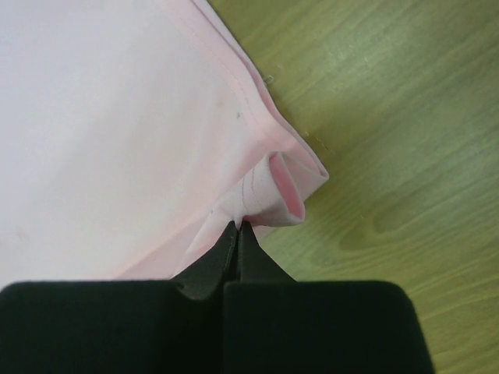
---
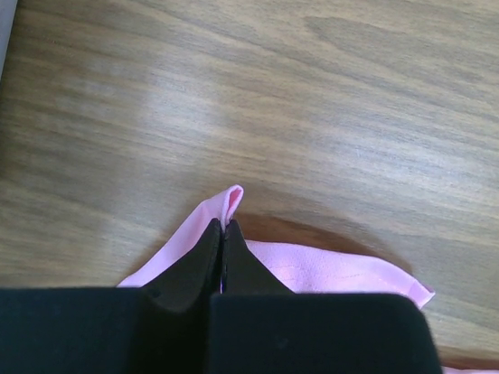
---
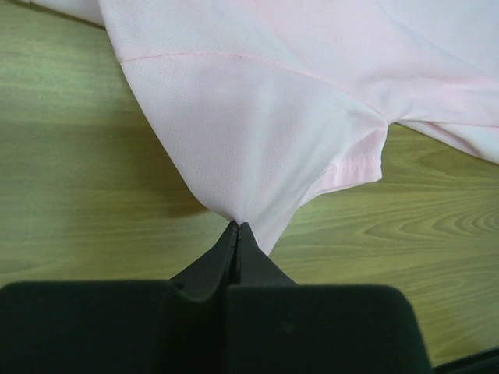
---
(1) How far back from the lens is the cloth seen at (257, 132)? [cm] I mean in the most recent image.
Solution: approximately 19.1 cm
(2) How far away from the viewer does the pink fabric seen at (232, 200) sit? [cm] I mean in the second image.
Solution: approximately 17.4 cm
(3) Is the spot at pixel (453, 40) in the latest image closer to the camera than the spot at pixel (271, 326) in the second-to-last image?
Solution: no
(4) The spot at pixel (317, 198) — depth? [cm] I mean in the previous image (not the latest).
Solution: approximately 18.2 cm
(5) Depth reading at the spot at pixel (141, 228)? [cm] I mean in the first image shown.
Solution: approximately 22.1 cm
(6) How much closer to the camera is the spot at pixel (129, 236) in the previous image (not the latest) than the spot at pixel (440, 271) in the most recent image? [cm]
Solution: 14.7 cm
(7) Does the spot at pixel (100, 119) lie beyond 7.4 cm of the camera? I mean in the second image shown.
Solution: yes
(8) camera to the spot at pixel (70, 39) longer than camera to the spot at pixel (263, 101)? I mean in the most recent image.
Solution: no
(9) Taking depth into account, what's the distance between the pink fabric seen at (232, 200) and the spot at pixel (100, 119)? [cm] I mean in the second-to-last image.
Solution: approximately 7.6 cm
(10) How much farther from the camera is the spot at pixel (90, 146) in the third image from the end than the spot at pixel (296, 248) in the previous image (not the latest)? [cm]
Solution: 3.1 cm
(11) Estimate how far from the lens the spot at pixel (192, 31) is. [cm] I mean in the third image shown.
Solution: approximately 17.5 cm
